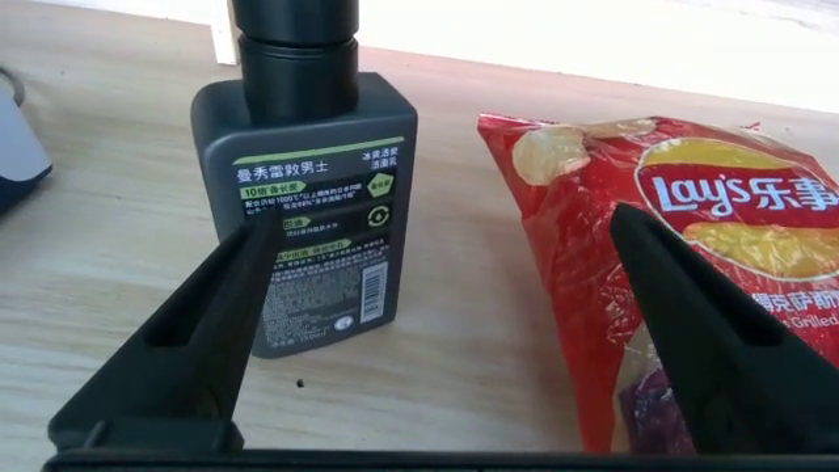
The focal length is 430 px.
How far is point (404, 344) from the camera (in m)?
0.184
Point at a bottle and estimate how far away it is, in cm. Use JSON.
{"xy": [304, 129], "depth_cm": 11.5}
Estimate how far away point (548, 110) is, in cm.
35.4
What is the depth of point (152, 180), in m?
0.249
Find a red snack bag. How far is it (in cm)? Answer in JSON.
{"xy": [736, 189], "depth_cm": 16.2}
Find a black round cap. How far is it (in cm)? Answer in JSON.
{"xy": [295, 24], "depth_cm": 9.9}
